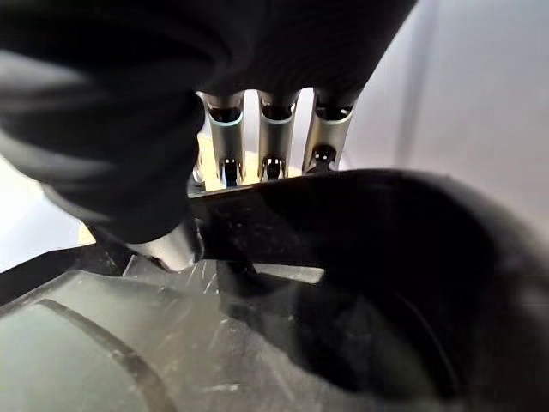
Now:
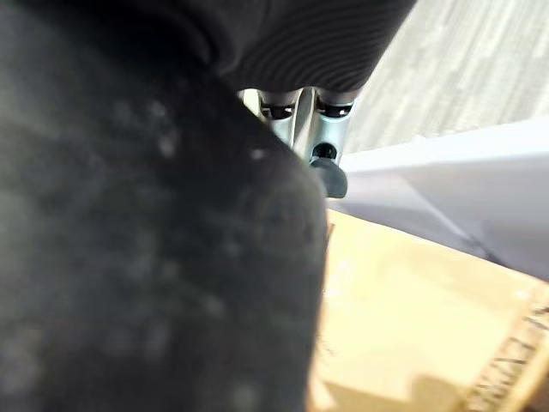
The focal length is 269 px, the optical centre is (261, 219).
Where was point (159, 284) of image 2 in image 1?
moved
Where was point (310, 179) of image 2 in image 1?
moved
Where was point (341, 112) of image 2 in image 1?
on the gripper
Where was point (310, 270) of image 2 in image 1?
moved
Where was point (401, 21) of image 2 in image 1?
on the gripper
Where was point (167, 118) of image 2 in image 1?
moved
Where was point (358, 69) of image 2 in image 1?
on the gripper
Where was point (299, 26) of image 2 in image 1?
on the gripper
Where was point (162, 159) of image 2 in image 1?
moved
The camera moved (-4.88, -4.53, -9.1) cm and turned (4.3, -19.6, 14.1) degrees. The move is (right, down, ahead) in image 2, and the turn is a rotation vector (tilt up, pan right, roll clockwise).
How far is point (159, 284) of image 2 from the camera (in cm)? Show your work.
In image 1: it moved, so can't triangulate
Depth ≈ 4.6 cm
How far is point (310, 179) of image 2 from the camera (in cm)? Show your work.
In image 1: it moved, so can't triangulate
Depth ≈ 7.3 cm
